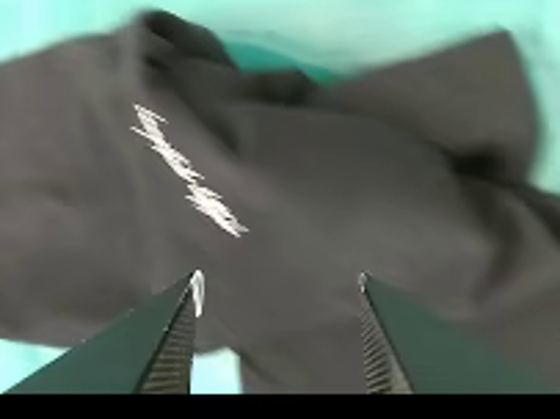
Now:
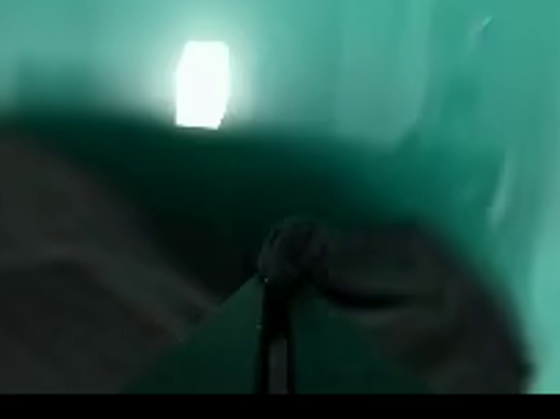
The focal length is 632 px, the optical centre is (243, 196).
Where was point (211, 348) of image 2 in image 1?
on the gripper
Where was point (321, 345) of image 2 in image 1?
on the gripper
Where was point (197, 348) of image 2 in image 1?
on the gripper
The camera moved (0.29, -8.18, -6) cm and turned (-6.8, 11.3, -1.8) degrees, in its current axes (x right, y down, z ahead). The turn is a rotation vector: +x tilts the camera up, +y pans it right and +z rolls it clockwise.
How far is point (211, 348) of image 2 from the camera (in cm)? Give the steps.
In image 1: it moves with the camera, so can't triangulate
Estimated depth ≈ 12.3 cm
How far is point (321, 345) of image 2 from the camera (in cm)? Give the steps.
In image 1: it moves with the camera, so can't triangulate
Estimated depth ≈ 12.4 cm
